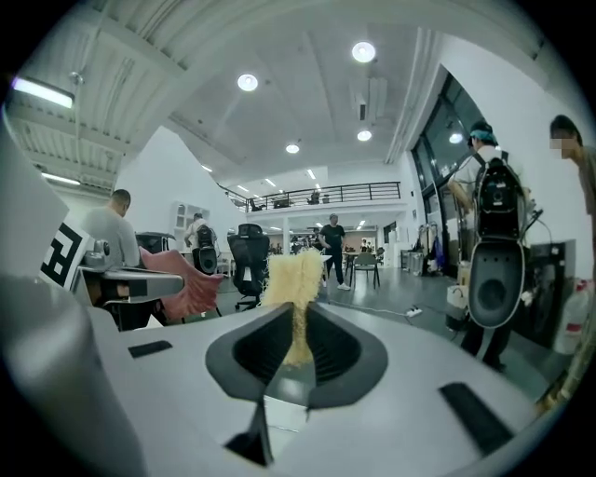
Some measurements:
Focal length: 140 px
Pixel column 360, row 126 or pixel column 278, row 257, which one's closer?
pixel column 278, row 257

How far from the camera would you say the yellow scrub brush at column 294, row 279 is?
~11 centimetres

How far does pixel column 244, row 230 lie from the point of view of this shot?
~150 centimetres

